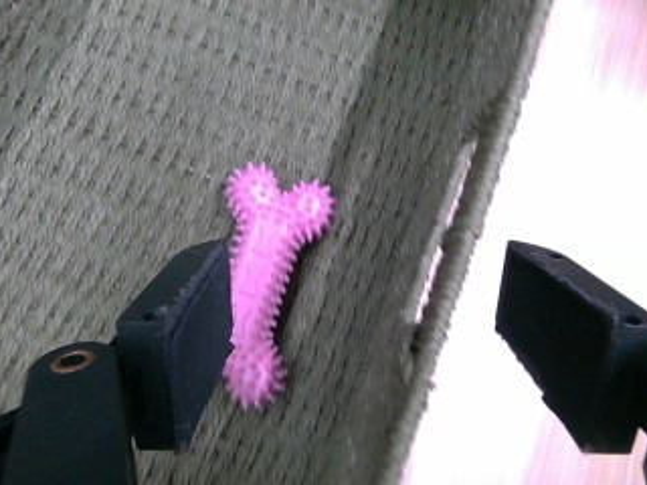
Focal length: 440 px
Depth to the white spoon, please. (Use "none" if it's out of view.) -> none
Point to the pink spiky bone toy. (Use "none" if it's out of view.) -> (265, 277)
